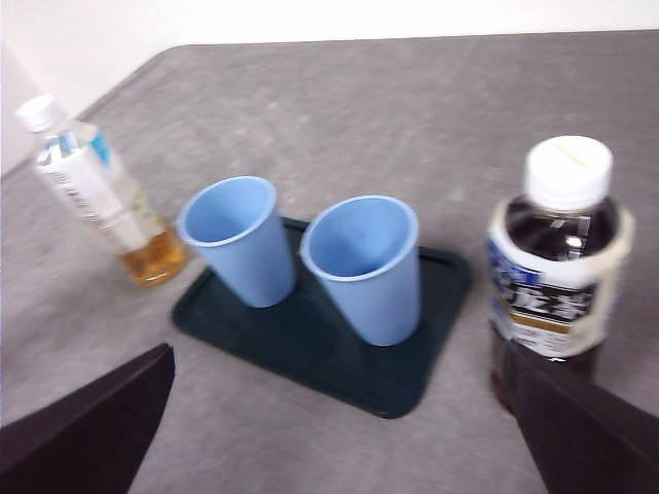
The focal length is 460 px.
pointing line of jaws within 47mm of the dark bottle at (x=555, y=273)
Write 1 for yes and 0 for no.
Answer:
0
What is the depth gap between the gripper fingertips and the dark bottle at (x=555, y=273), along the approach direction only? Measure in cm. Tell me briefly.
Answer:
The axial distance from the jaws to the dark bottle at (x=555, y=273) is 9cm.
